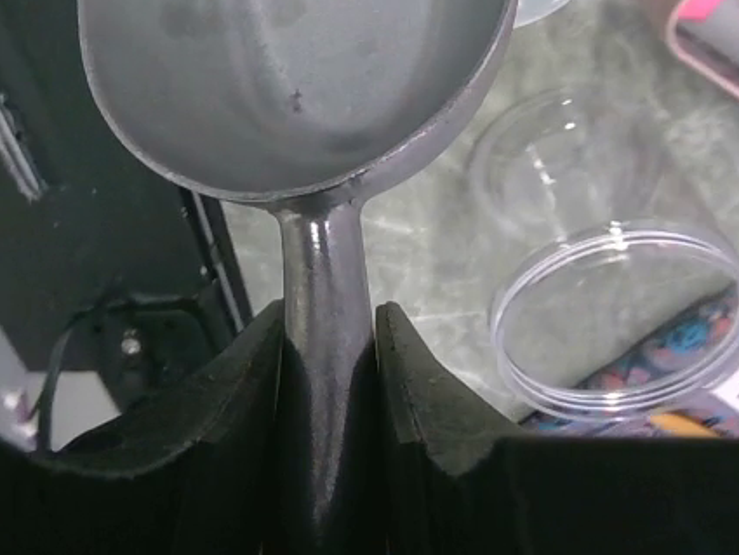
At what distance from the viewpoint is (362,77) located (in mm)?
134

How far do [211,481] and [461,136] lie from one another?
230mm

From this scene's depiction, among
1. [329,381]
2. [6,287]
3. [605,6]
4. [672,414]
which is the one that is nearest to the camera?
[329,381]

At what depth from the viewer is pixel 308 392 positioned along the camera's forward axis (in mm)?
115

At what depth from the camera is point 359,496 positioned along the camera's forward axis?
0.357ft

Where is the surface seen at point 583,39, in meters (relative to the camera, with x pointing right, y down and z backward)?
(0.081, -0.090, -0.254)

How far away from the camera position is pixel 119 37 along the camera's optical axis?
12.5 centimetres

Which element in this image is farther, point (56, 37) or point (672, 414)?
point (672, 414)

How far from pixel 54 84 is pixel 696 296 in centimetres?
31.4

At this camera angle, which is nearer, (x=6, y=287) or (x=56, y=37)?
(x=56, y=37)

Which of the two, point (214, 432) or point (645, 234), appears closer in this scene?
point (214, 432)

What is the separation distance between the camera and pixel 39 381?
0.404m

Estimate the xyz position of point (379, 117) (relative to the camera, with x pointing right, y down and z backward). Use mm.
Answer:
(2, -32, -133)

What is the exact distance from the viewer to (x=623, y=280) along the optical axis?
0.340m

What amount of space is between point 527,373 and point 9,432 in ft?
1.151

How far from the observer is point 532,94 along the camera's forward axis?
271mm

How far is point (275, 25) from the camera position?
0.136 metres

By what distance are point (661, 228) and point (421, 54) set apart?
119 millimetres

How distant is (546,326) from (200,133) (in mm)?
272

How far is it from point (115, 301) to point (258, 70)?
251mm

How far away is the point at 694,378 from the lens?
242mm

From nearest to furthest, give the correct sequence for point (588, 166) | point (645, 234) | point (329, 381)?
point (329, 381)
point (645, 234)
point (588, 166)

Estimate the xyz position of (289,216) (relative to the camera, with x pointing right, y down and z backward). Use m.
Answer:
(-0.014, -0.011, -0.122)
